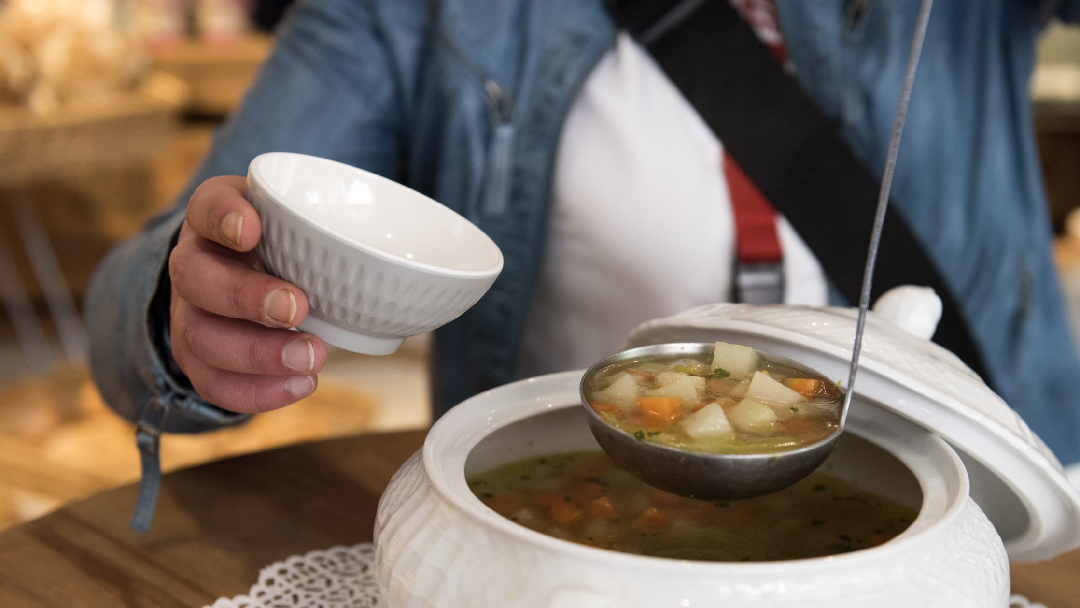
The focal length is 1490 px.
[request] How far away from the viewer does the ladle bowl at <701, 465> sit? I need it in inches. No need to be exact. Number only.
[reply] 22
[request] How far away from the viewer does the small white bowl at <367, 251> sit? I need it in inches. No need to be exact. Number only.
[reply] 23
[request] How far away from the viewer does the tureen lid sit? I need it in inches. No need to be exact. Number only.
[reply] 23
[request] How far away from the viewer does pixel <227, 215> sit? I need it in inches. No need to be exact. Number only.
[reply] 24
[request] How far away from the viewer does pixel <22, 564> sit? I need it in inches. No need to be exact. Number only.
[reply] 28
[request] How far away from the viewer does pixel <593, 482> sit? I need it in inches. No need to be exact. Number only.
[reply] 26
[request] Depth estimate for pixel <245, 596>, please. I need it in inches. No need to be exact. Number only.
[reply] 27
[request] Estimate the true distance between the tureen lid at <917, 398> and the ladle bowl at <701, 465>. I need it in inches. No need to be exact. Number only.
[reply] 4
